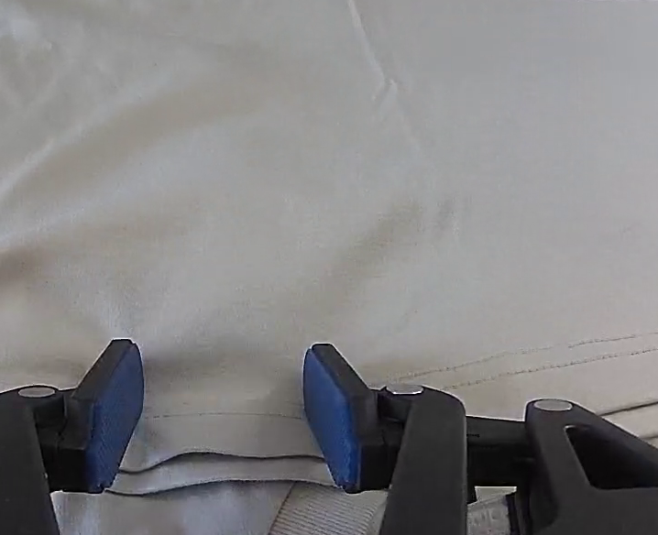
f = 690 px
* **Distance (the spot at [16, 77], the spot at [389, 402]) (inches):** 7.1
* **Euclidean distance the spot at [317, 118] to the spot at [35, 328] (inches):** 4.8
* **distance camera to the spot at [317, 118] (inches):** 8.9
